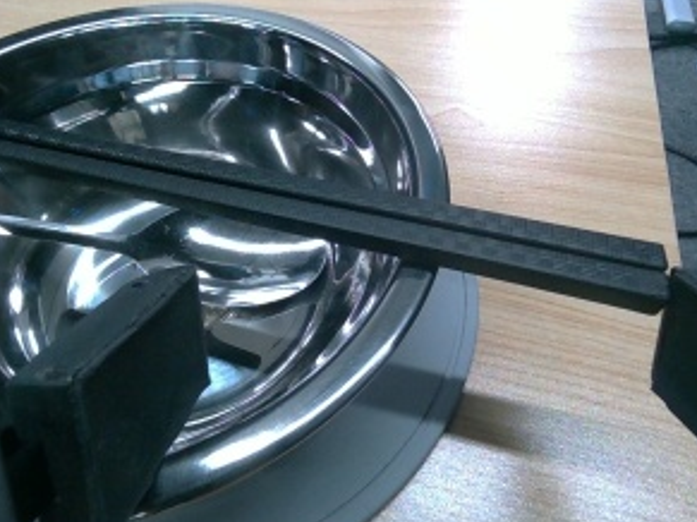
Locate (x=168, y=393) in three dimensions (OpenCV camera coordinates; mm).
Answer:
(-26, 19, 77)

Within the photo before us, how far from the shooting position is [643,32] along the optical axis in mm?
228

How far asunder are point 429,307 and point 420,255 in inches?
2.11

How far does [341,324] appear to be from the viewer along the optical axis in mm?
120

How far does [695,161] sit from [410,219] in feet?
3.97

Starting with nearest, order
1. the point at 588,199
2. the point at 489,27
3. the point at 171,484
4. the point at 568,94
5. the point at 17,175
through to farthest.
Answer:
the point at 171,484 < the point at 17,175 < the point at 588,199 < the point at 568,94 < the point at 489,27

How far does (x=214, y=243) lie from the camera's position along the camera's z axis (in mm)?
136

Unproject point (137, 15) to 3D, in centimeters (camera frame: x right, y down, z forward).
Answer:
(-5.9, -6.9, 15.0)

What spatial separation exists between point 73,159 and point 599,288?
0.10 m

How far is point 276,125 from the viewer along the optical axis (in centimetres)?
15.4

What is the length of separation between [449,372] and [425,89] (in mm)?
122

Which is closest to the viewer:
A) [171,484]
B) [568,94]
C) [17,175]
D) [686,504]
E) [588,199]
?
[171,484]

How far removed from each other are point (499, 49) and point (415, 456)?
17.9cm

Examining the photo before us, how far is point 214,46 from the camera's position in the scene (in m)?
0.15

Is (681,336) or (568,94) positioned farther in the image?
(568,94)

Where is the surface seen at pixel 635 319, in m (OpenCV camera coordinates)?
(0.083, 0.017, 0.145)

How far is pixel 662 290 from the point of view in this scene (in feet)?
0.25

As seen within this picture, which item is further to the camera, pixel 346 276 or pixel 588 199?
pixel 588 199

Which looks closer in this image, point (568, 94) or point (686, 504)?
point (686, 504)

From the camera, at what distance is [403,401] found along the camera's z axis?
0.13 metres

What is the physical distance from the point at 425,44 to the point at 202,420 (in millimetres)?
180

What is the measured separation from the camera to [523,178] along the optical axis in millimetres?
178

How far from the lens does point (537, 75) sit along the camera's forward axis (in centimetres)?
21.1
